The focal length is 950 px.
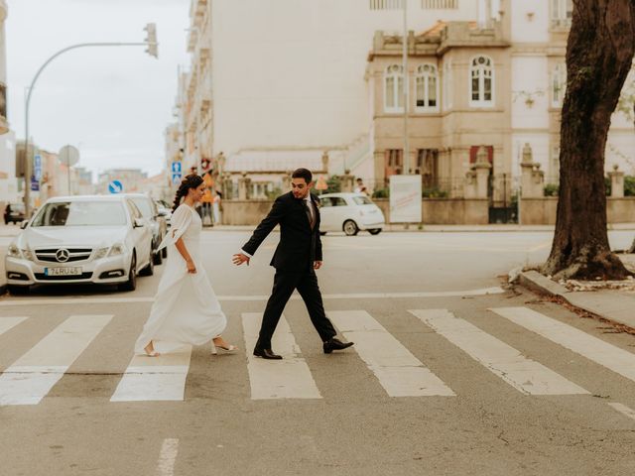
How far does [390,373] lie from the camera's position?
816cm

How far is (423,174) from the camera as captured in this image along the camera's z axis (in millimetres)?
46812

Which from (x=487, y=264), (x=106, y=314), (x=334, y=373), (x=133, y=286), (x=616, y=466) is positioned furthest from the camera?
(x=487, y=264)

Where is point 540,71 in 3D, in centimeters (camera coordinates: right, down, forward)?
(1062, -792, 4528)

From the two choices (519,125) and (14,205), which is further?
(14,205)

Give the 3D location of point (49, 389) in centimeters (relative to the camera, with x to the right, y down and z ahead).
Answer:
(-211, 119, 747)

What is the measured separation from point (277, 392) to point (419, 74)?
40850 mm

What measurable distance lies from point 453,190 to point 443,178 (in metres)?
3.01

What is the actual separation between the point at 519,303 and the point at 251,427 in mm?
7584

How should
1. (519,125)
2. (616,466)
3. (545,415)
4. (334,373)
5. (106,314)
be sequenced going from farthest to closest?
(519,125) > (106,314) > (334,373) > (545,415) > (616,466)

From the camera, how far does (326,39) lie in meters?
54.7

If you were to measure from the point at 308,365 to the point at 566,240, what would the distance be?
7156 mm

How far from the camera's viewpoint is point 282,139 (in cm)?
5425

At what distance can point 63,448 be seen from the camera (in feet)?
18.7

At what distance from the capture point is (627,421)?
6422 millimetres

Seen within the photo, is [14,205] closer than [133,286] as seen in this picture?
No

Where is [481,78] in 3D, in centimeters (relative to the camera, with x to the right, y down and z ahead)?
(779, -756, 4509)

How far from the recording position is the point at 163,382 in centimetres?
773

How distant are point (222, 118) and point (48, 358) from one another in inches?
1846

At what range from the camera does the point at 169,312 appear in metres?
8.90

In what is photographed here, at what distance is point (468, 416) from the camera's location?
6598mm

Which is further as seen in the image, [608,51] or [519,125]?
[519,125]

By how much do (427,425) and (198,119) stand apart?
66.9 meters
